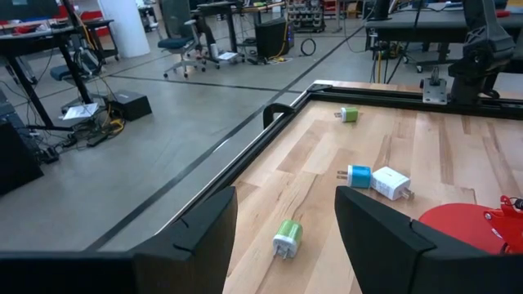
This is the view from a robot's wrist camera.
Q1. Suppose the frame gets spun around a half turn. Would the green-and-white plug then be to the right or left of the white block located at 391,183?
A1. Right

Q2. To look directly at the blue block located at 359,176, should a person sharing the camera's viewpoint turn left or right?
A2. Right

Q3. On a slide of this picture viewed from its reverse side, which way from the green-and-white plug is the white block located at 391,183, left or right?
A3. Left

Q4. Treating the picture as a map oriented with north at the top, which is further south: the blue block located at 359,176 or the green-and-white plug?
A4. The green-and-white plug

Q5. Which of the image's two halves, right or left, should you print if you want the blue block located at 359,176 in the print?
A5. Right

